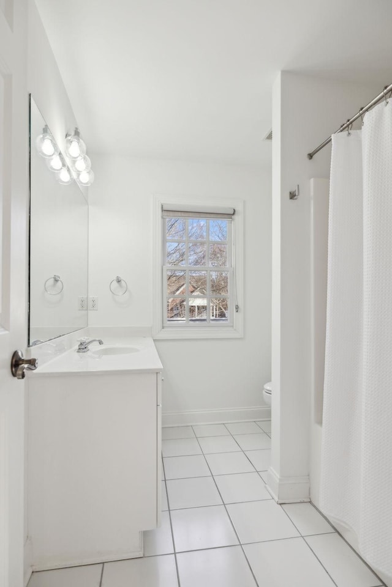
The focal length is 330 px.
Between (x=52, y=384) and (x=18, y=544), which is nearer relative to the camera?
(x=18, y=544)

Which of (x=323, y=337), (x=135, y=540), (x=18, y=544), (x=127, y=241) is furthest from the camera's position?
(x=127, y=241)

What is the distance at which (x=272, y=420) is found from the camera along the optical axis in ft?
6.51

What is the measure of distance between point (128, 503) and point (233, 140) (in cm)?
256

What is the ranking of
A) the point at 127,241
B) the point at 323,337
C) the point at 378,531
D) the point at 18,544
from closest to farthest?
the point at 18,544
the point at 378,531
the point at 323,337
the point at 127,241

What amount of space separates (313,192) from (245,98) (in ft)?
2.68

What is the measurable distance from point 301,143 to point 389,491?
1.75 metres

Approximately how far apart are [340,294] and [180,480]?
4.95ft

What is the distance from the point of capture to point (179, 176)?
2982mm

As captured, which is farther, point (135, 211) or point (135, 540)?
point (135, 211)

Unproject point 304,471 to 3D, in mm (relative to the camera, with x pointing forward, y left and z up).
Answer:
(1876, -625, -1023)

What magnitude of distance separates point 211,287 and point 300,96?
5.58 ft

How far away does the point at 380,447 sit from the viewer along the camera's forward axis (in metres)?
1.19

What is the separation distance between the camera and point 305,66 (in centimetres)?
183

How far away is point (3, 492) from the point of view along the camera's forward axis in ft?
2.59

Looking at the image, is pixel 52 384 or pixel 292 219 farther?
pixel 292 219

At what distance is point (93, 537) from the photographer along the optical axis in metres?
1.42

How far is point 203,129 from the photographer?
2473 millimetres

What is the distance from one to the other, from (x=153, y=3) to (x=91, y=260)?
1833mm

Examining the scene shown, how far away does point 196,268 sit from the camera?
3074 millimetres

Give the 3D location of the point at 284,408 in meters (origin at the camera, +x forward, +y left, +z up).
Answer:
(1.86, -0.51, -0.66)

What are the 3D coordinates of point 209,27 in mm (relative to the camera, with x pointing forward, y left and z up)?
(1556, -63, 1269)

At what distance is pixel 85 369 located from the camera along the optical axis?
143 cm
